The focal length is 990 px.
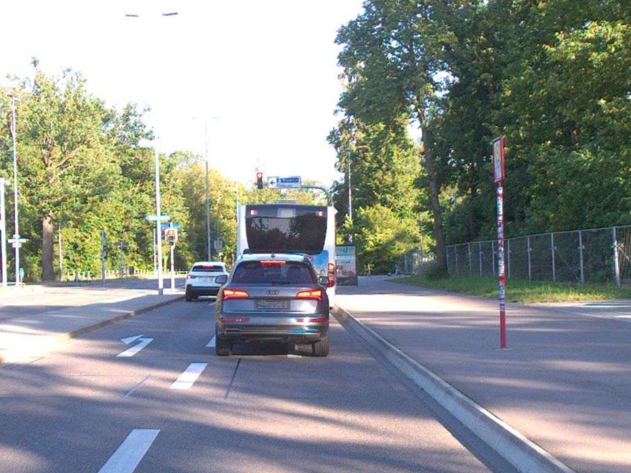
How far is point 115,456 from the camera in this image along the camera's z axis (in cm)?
775

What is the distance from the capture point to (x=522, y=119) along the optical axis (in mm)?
42656

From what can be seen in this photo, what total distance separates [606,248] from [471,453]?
2983 centimetres

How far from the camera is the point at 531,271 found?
40.8m

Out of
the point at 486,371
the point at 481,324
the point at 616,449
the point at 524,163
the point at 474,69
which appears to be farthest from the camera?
the point at 474,69

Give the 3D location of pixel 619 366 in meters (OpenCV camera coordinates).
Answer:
(3.72, 1.51, 12.17)

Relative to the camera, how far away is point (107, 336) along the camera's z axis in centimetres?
2022

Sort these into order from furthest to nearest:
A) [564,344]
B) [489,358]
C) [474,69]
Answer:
[474,69] → [564,344] → [489,358]

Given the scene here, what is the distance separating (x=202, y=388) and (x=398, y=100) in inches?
1690

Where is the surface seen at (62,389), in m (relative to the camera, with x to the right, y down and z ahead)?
(-3.10, 1.78, 11.96)

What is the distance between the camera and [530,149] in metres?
47.5

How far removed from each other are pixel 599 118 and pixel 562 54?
3100 millimetres

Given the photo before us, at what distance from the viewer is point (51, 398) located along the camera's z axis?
36.0 feet

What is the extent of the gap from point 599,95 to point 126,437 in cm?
3260

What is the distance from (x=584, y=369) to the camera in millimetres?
11943

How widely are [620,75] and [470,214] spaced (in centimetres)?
3341

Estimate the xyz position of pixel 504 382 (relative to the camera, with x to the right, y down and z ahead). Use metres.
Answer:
(2.12, 1.56, 11.08)

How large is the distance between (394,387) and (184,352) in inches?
219

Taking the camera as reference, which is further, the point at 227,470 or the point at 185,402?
the point at 185,402

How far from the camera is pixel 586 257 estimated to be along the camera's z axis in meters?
37.6

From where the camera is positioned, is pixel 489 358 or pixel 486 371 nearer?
pixel 486 371

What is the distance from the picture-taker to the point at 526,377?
1152 cm

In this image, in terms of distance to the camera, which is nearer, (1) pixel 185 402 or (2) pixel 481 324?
(1) pixel 185 402
